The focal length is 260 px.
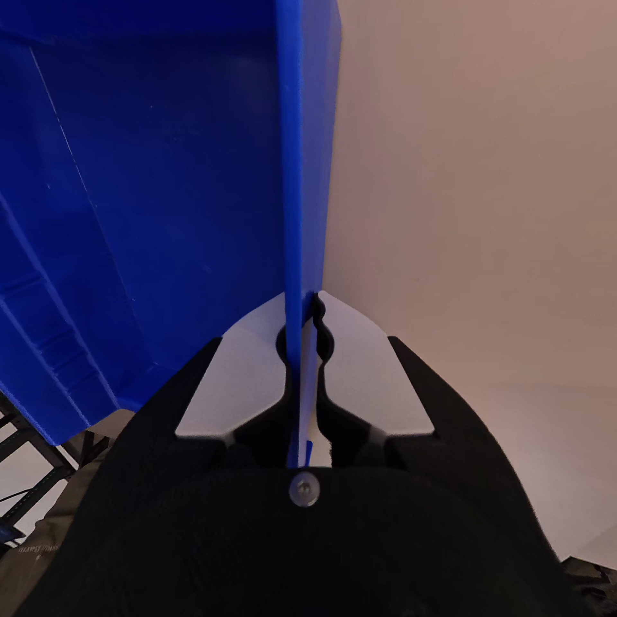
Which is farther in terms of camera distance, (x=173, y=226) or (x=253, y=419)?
(x=173, y=226)

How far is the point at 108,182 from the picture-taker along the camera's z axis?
0.186 metres

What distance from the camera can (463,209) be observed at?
0.450 ft

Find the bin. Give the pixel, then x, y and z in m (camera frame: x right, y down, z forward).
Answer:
(167, 200), at (-0.099, -0.076, 0.181)

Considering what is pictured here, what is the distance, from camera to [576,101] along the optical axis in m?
0.107

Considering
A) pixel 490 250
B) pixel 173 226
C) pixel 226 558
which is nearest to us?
pixel 226 558

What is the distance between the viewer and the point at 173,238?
0.195 metres

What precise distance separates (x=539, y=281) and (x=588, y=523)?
10.14 inches

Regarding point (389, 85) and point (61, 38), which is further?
point (61, 38)

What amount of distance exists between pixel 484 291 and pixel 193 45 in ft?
0.679

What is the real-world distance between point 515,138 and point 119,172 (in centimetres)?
23.5

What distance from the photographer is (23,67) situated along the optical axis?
15.4 cm

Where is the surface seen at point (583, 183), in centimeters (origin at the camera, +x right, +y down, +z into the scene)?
(12.7, -5.8, 11.9)

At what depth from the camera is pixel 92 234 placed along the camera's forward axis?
0.205 metres

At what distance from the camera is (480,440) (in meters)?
0.062

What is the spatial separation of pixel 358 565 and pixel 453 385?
0.615 feet

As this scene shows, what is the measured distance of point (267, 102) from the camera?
135 millimetres

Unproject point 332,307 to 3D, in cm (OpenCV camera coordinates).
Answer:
(1.0, 0.0, 11.3)
